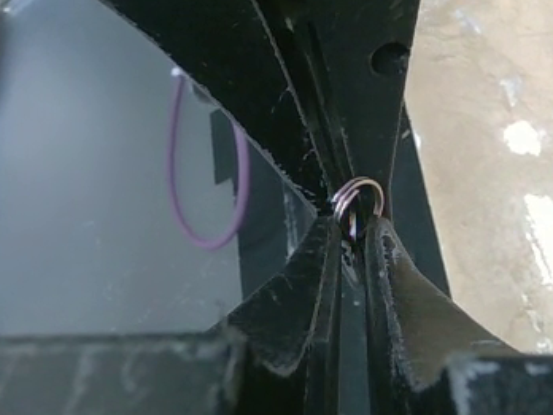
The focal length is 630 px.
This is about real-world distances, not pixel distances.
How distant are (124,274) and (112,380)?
0.526m

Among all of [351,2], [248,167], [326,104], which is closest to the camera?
[351,2]

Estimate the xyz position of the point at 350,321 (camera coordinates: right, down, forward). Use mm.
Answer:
(46, 70, 389)

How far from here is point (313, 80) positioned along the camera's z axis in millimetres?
128

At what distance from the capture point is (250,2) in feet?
0.323

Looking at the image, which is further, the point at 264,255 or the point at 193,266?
the point at 193,266

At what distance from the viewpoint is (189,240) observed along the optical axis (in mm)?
502

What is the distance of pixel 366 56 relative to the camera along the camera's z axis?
118mm

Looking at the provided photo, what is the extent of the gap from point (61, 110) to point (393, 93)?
24.50 inches

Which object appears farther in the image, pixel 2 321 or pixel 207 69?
pixel 2 321

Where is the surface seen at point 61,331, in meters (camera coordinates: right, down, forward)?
(-0.186, 0.107, 0.585)

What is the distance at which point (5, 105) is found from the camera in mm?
784

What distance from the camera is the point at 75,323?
0.573m

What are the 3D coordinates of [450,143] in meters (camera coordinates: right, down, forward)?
(0.108, -0.039, 0.378)

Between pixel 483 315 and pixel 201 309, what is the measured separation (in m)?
0.216

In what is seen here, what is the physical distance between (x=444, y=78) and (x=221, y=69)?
307mm

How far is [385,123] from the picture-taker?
0.133 metres

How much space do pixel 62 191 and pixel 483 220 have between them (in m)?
0.439

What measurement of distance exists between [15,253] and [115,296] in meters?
0.182

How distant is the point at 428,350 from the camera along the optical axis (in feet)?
0.239

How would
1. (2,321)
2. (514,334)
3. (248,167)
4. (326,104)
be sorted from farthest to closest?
(2,321)
(248,167)
(514,334)
(326,104)

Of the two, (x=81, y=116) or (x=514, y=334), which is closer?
(x=514, y=334)

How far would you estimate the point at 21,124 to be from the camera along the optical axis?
29.18 inches
